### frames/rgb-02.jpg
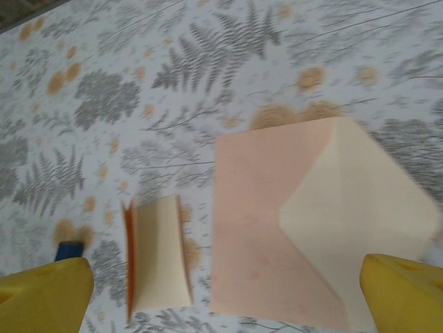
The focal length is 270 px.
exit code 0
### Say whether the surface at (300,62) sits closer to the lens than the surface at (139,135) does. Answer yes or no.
Yes

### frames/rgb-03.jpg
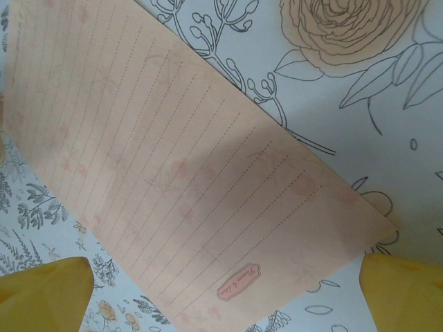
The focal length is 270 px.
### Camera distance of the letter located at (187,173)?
Approx. 4.9 in

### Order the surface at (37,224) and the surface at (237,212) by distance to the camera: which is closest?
The surface at (237,212)

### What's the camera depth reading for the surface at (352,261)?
Approx. 3.9 in

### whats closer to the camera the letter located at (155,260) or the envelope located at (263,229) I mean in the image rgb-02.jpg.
The envelope

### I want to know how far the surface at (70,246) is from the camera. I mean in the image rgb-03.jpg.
Approx. 7.8 in

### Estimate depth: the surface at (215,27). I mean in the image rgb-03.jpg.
Approx. 3.8 in

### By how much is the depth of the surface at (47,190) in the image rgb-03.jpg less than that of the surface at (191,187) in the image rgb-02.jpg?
3.1 in

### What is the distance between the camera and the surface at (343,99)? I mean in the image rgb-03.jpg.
Approx. 3.3 in

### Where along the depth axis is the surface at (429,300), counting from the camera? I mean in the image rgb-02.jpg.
Approx. 2.6 in

